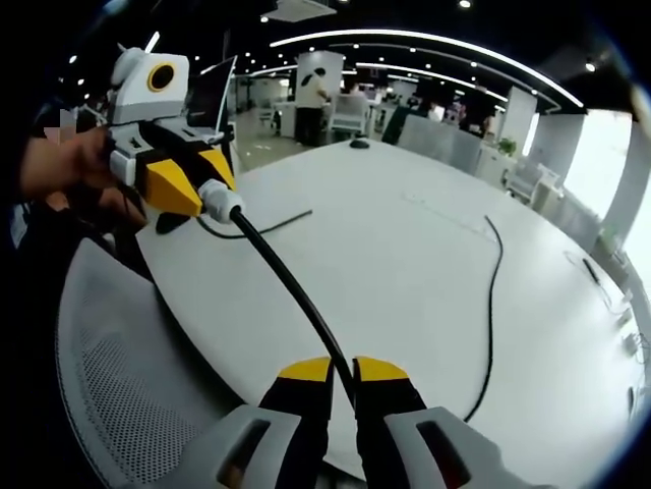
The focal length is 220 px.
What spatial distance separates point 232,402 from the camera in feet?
0.614

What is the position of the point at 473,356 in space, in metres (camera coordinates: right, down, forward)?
(0.200, 0.149, 0.239)

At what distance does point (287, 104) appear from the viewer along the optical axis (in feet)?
10.722

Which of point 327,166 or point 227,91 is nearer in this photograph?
point 227,91

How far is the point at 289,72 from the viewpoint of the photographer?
3.759 metres

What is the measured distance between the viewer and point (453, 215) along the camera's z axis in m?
0.534

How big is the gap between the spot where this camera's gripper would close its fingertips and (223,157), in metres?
0.161

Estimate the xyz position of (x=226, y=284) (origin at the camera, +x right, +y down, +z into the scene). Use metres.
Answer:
(-0.169, 0.049, 0.300)

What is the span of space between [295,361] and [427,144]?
1.167 m

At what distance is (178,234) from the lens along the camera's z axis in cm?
37.5

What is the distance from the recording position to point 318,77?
2509 millimetres

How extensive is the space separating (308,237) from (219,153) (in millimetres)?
272

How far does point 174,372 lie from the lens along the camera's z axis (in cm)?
17.7

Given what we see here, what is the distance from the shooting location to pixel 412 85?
3909mm

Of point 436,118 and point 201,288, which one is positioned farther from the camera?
point 436,118

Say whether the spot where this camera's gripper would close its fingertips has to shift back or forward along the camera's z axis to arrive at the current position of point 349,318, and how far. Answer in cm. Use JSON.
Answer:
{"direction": "forward", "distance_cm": 15.7}

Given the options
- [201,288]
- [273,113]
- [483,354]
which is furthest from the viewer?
[273,113]

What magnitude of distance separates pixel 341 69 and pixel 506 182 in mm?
4478

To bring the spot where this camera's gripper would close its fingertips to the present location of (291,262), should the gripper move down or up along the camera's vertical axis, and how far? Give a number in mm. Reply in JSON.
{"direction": "up", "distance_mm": 47}

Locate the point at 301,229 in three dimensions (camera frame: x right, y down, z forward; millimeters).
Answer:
(-67, -46, 416)

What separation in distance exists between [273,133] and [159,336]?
4.622 m

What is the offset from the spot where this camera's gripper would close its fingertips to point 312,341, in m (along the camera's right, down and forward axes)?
(-0.033, 0.049, 0.127)

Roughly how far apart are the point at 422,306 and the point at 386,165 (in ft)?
2.072

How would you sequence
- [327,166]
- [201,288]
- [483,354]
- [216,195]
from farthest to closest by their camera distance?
1. [327,166]
2. [201,288]
3. [483,354]
4. [216,195]

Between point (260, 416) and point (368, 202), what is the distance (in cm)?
52.1

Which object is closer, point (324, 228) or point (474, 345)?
point (474, 345)

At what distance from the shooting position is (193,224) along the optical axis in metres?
0.403
